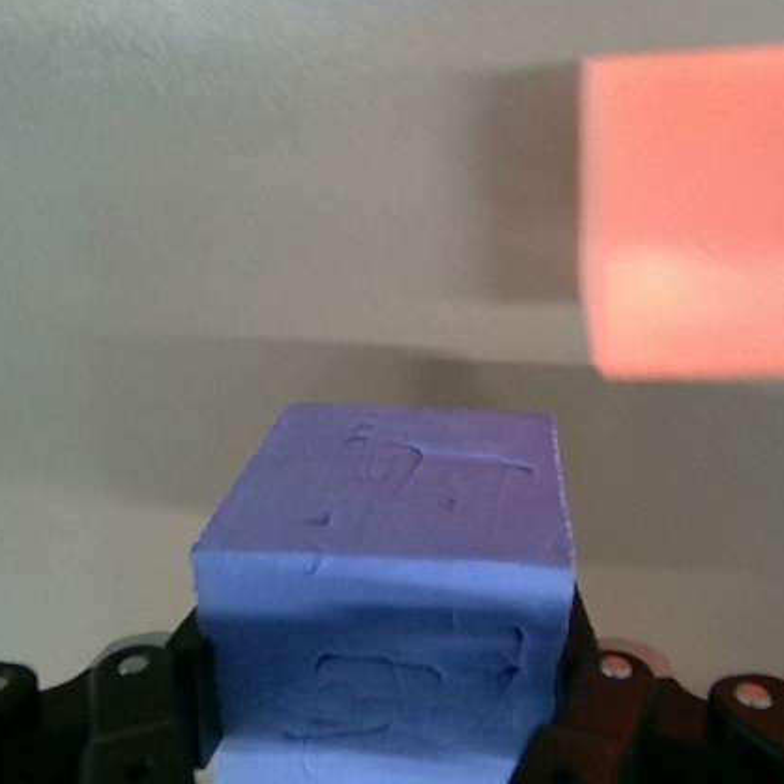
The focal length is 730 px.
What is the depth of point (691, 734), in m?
0.10
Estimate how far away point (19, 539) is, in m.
0.26
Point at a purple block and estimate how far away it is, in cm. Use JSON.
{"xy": [386, 558], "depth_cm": 11.4}
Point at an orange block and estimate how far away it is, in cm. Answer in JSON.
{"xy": [760, 184], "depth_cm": 13.0}
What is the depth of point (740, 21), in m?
0.17
